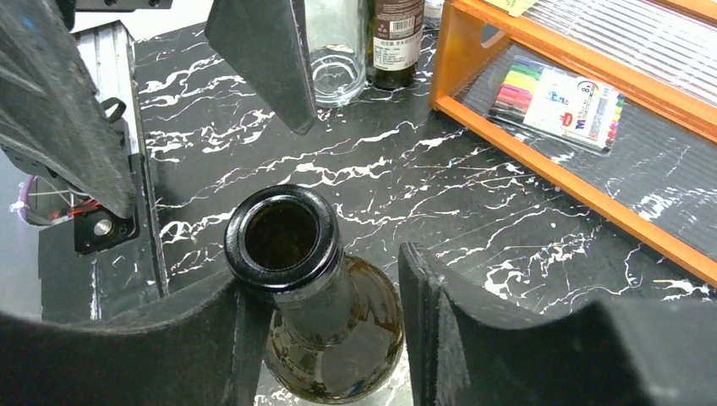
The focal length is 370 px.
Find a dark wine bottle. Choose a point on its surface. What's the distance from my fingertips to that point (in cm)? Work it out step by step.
Where the fingertips would meet: at (339, 250), depth: about 14.9 cm
Dark wine bottle: at (394, 33), depth: about 42.5 cm
Ahead = object depth - fingertip depth = 42.5 - 14.9 = 27.6 cm
Right of the fingertips: about 4.9 cm
Down from the fingertips: about -21.9 cm
Distance = sqrt(ahead^2 + right^2 + down^2) = sqrt(27.6^2 + 4.9^2 + (-21.9)^2) = 35.6 cm
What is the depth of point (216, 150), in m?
0.474
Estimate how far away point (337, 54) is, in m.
0.484
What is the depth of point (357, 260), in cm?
18.7
